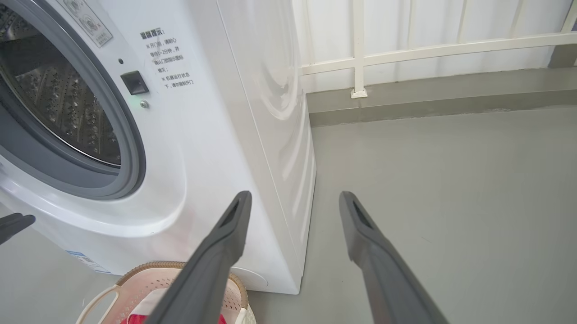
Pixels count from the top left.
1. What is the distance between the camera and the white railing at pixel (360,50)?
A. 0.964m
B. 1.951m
A.
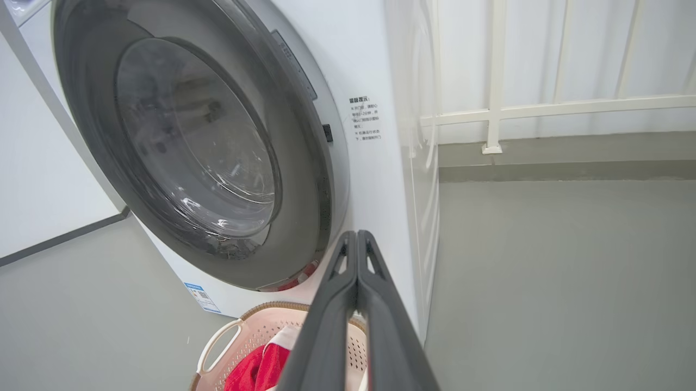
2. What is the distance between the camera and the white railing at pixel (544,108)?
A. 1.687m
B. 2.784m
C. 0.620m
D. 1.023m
D.
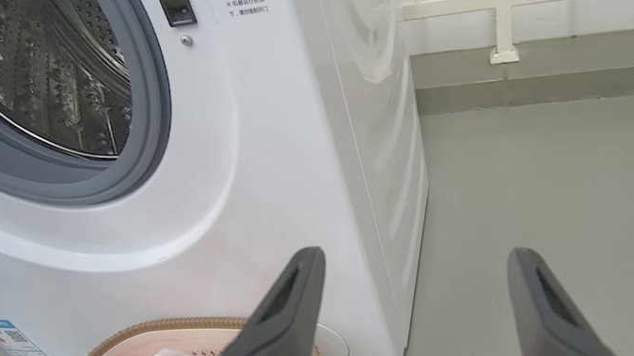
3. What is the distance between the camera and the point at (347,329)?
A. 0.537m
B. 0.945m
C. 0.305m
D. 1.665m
A.
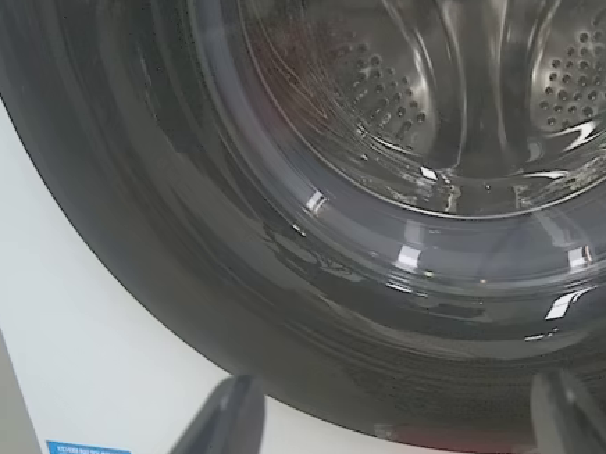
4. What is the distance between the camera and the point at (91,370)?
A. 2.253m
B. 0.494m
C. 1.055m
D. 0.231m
B.
